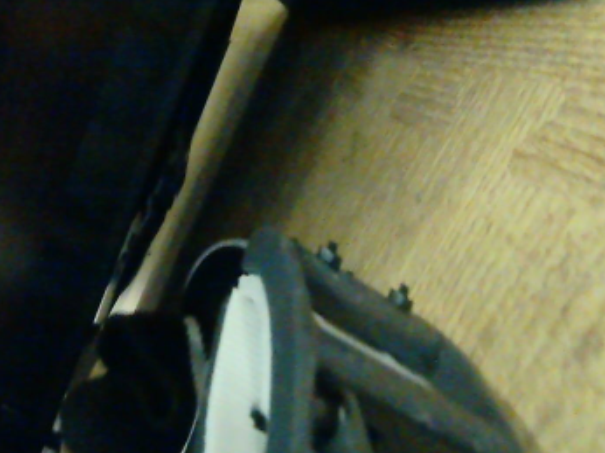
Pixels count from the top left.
Does the camera see the point at 504,399 at a greater distance than the point at 445,9?
A) Yes B) No
B
Does the camera see the point at 242,98 at a greater distance than the point at 285,102?
A) No B) Yes
B
How far is the point at 285,102 to the point at 242,98?
A) 18 inches B) 8 inches C) 4 inches
C
Find the real distance, not the image one, between the point at 504,399 and the point at 445,9.
A) 21 inches B) 10 inches C) 5 inches D) 46 inches
C
